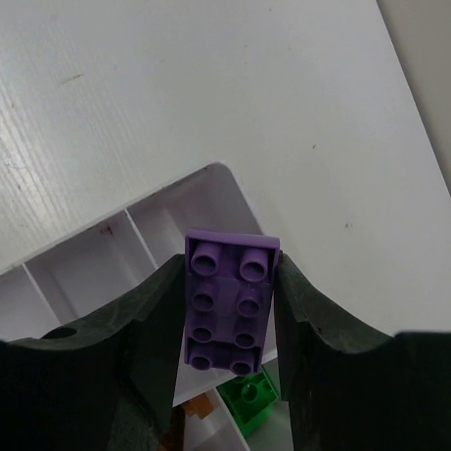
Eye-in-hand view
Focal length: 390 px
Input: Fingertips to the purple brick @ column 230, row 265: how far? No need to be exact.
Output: 1 cm
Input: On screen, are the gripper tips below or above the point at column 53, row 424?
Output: above
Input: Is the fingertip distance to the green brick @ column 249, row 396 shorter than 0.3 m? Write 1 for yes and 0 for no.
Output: 1
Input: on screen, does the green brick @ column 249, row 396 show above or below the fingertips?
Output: below
